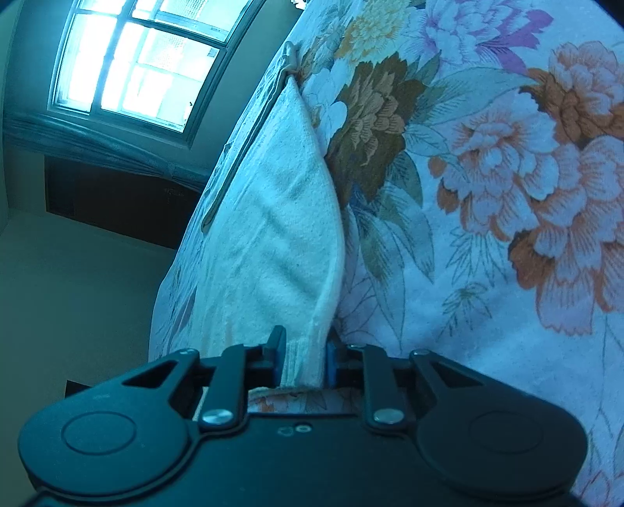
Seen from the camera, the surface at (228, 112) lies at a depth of 1.93m.
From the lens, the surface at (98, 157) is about 1.77m away.
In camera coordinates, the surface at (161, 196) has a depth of 2.37m.
